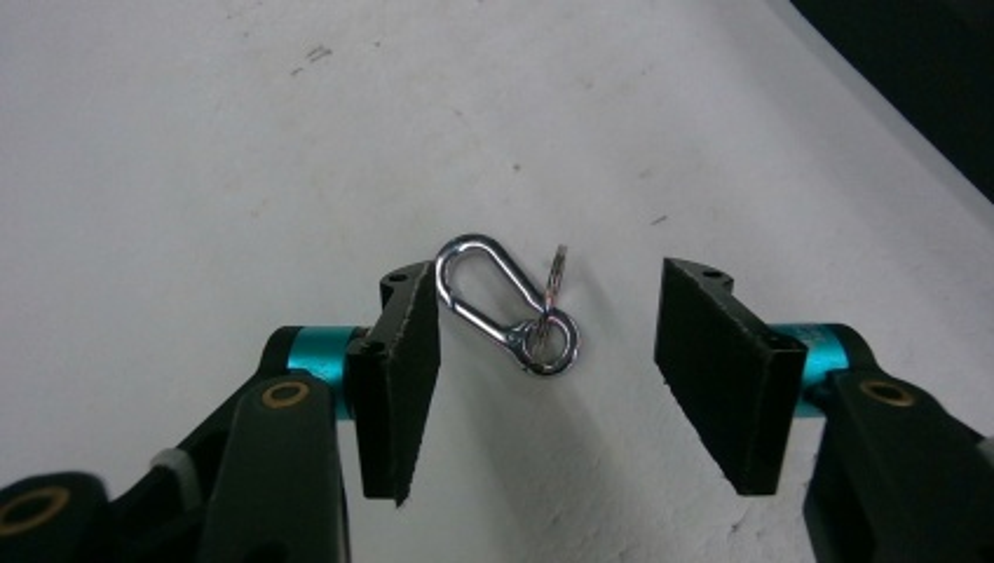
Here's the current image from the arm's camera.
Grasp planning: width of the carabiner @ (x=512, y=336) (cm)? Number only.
1.8
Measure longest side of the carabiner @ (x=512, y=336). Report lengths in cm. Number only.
4.7
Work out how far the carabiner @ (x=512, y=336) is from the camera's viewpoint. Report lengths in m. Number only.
0.133
